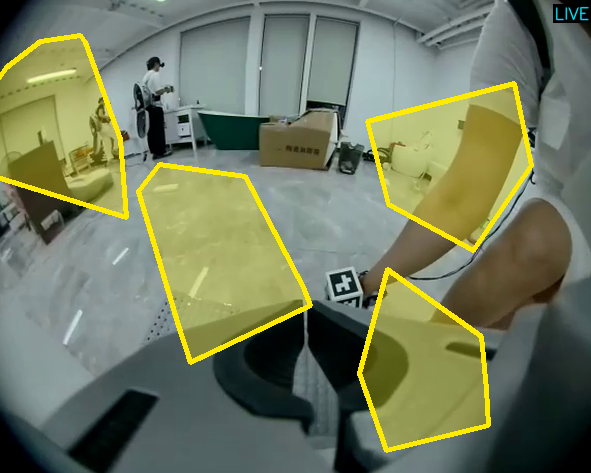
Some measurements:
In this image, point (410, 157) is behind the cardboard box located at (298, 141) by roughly 0.54 m.
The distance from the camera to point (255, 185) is 1.25 m.
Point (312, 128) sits 1.35 m from the camera.
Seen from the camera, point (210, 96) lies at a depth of 2.22 m.
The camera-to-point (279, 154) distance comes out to 1.56 m.
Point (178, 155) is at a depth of 2.10 m.
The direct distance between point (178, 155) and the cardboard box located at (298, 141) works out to 2.14 m.
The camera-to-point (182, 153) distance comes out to 2.18 m.
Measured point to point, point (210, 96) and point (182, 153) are 1.36 m apart.
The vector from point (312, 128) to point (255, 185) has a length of 0.83 m.
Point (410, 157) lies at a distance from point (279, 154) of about 2.14 m.
